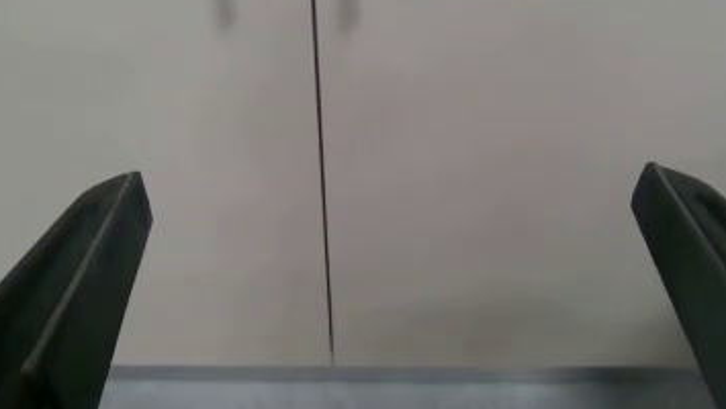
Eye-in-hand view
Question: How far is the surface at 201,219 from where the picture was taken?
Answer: 22.6 inches

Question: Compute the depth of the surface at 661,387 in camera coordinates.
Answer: 34.6 inches

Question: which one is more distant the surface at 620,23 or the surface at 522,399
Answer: the surface at 522,399

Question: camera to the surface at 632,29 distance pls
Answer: 17.9 inches

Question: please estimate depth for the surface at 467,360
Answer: 29.4 inches

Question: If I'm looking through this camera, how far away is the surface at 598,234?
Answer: 23.6 inches

